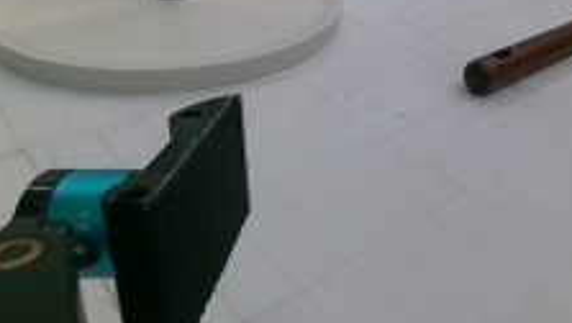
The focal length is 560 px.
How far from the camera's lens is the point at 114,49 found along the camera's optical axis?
0.29 metres

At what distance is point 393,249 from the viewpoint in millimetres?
194

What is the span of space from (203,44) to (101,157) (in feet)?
0.29

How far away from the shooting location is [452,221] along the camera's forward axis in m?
0.20

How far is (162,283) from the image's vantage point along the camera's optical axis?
3.04 inches

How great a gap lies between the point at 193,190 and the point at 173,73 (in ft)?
0.66

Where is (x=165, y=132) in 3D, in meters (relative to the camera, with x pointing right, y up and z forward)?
(-0.051, 0.014, 0.255)

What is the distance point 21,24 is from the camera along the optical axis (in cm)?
32.0

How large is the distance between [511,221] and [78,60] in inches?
8.45

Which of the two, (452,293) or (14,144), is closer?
(452,293)

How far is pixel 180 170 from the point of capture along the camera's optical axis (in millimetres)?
83

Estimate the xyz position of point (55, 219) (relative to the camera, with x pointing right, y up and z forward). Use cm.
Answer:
(-3.2, -0.8, 8.6)

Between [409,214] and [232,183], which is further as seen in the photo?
[409,214]

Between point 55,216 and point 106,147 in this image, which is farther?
point 106,147

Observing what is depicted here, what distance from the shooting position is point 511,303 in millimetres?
174

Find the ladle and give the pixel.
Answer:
(560,37)

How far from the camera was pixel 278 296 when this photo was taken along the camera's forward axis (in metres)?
0.18

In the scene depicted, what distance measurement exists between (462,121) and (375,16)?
134mm
